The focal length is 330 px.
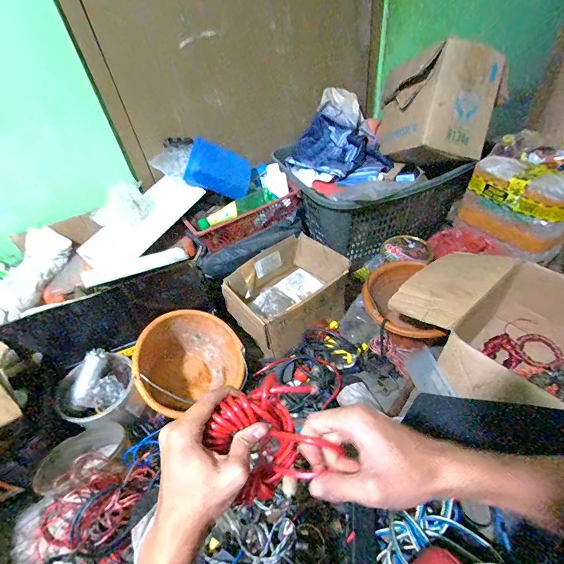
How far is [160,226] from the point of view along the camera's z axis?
2.984ft

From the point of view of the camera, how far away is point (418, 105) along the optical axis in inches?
37.04

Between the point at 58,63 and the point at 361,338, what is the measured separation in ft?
3.323

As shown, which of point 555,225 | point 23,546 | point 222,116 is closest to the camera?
point 23,546

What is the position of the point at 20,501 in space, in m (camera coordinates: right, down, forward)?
(-0.562, 0.472, 0.715)

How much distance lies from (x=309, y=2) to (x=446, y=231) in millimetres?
763

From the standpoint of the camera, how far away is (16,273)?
85.4 cm

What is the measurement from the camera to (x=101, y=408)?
29.70 inches

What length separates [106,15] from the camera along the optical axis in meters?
0.774

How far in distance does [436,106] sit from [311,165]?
376mm

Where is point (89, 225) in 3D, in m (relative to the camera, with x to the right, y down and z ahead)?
(-0.542, -0.157, 0.963)

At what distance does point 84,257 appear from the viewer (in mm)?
862

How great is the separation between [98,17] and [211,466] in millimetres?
952

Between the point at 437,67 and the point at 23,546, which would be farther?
the point at 437,67

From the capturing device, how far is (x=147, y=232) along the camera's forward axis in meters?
0.903

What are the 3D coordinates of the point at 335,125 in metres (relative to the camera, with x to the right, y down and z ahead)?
(0.180, -0.515, 1.127)

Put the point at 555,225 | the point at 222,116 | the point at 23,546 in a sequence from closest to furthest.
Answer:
the point at 23,546
the point at 555,225
the point at 222,116

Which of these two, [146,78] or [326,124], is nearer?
[146,78]

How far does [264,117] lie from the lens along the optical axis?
1.091 m

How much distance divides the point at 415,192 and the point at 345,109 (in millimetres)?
364

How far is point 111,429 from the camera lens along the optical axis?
0.770m

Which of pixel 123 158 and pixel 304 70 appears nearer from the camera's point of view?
pixel 123 158

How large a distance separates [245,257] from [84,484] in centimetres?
63.1
